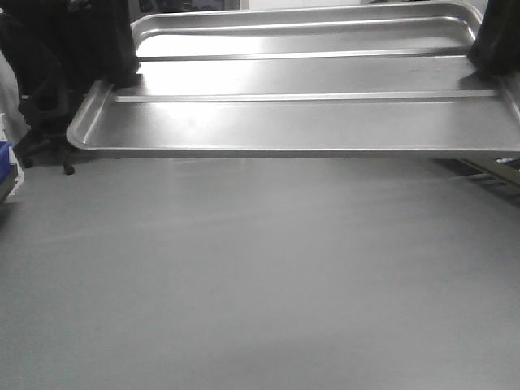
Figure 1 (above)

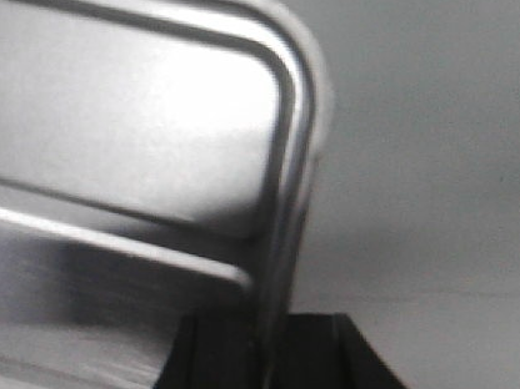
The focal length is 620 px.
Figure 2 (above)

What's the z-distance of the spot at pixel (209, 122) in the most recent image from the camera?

11.8 centimetres

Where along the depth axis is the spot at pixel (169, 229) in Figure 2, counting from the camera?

12.5 centimetres

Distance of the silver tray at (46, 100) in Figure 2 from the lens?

12.1 centimetres

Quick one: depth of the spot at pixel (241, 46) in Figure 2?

11.3 centimetres

